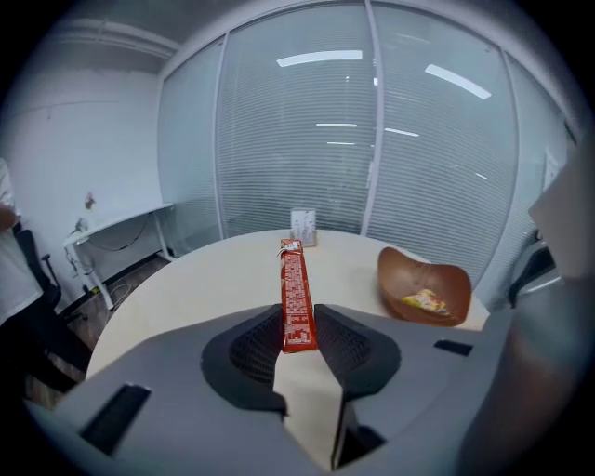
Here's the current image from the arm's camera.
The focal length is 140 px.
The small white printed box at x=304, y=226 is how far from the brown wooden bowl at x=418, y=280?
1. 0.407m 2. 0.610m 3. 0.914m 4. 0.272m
1. 0.407m
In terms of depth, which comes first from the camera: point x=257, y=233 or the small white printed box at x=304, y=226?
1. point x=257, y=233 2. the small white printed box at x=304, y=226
2. the small white printed box at x=304, y=226
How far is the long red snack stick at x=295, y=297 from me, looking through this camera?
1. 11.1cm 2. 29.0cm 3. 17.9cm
1. 11.1cm
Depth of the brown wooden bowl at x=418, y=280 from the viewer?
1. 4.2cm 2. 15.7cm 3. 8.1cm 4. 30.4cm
4. 30.4cm
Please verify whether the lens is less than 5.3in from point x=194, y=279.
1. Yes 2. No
2. No
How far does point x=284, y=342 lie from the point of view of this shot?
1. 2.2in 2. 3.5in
2. 3.5in
